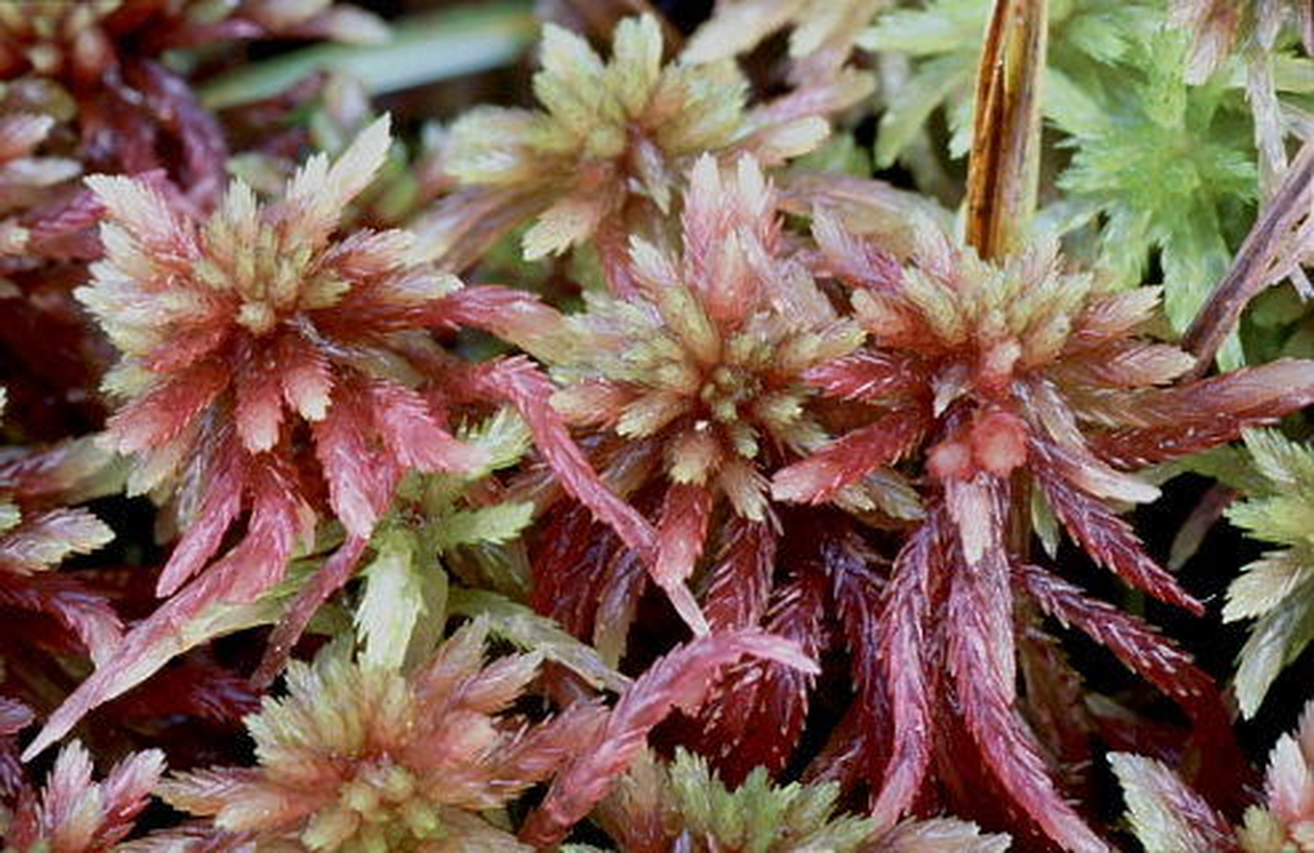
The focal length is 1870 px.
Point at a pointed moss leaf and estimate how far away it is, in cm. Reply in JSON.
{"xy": [537, 635], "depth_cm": 7.5}
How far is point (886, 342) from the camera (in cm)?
7.4
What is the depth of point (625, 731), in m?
0.069
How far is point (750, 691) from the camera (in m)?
0.074
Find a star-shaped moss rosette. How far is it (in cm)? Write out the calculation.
Pixel: (289, 387)
Endpoints: (38, 739), (449, 275)
Apparent size = sqrt((449 - 38)^2 + (739 - 275)^2) = 620 px
True size ≈ 2.5 cm
Distance = focal length * true size / apparent size = 1870 * 2.5 / 620 = 7.5 cm
